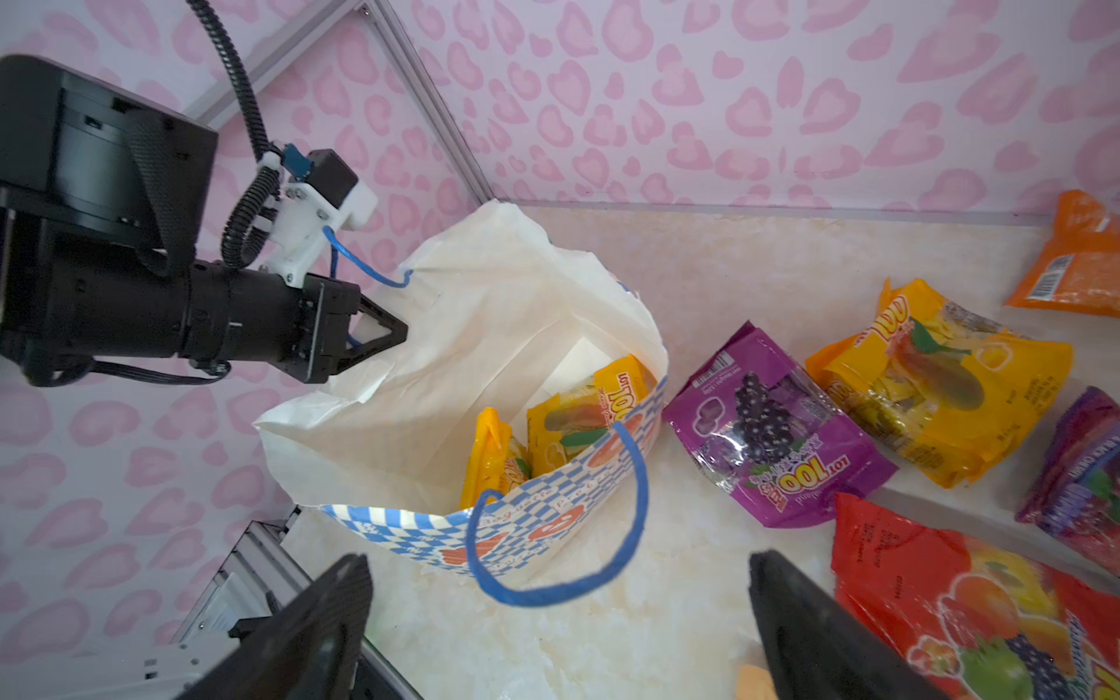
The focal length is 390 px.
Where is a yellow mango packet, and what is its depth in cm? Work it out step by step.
Position in the image: (939, 380)
Endpoints: (884, 442), (978, 315)
Span in the image = √((978 − 884)² + (442 − 315)²) = 158 px
Actual span ≈ 15.1 cm
Depth = focal length × actual span ÷ span in the image = 390 × 15.1 ÷ 158 = 37.3 cm
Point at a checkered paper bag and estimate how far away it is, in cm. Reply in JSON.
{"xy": [519, 314], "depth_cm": 45.4}
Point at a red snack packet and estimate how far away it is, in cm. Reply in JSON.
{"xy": [993, 623], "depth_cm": 26.3}
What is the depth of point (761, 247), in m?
0.555
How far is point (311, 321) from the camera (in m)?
0.257
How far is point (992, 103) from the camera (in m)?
0.404
